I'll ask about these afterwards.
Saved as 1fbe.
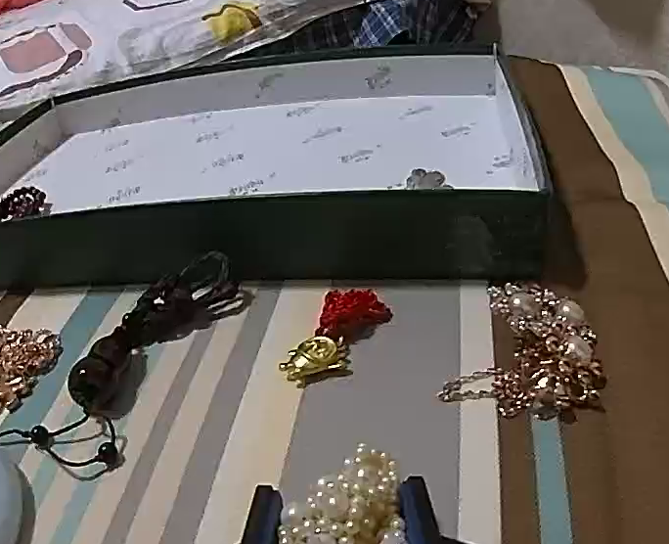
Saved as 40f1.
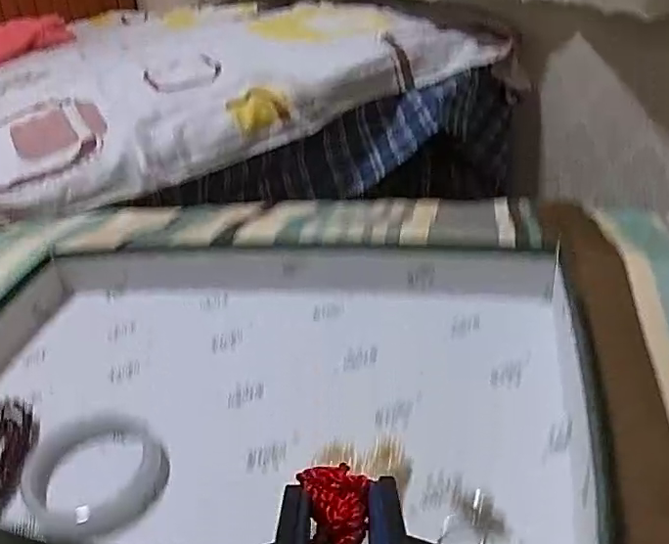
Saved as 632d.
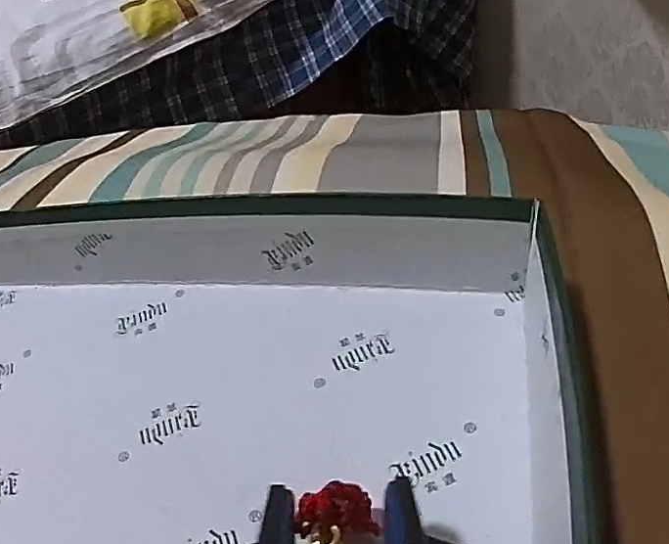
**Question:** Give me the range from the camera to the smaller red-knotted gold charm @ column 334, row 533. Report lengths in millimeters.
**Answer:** 128 millimeters.

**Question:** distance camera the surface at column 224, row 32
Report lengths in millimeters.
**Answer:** 655 millimeters.

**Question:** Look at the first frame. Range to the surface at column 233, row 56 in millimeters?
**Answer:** 820 millimeters.

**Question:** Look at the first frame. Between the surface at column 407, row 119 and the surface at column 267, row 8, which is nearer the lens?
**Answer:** The surface at column 407, row 119.

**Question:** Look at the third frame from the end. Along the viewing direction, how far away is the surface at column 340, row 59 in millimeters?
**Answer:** 379 millimeters.

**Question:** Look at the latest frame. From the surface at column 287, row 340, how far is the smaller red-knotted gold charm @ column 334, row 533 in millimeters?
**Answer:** 68 millimeters.

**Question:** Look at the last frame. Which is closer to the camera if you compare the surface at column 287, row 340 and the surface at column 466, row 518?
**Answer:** The surface at column 466, row 518.

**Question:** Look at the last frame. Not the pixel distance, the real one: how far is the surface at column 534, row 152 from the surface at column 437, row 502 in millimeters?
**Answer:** 176 millimeters.

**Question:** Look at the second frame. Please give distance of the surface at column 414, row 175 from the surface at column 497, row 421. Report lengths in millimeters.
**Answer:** 693 millimeters.

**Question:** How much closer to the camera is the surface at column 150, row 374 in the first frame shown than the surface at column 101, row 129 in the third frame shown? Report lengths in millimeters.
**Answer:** 422 millimeters.

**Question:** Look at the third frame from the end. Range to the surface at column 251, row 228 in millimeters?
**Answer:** 211 millimeters.

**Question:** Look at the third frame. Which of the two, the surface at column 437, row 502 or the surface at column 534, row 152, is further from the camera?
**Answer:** The surface at column 534, row 152.

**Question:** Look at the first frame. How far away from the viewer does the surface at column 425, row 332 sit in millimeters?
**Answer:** 191 millimeters.

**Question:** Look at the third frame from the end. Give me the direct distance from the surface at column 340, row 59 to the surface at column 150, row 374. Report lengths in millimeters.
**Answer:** 265 millimeters.

